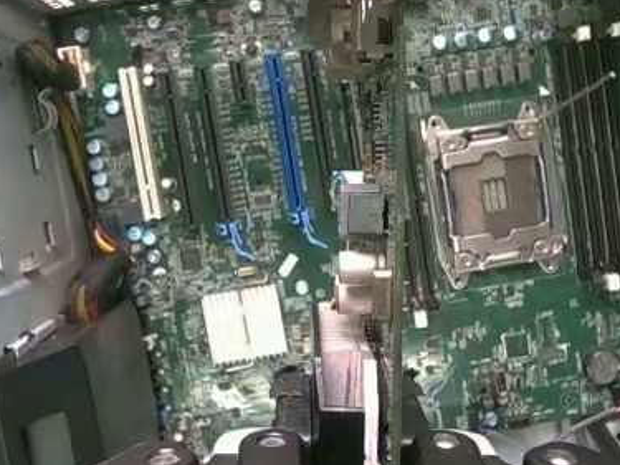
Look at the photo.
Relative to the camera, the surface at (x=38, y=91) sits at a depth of 33 cm.
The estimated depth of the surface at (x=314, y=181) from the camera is 38 cm.
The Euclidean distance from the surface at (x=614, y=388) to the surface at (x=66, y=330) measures 32 cm.
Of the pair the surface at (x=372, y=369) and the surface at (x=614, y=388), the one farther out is the surface at (x=614, y=388).
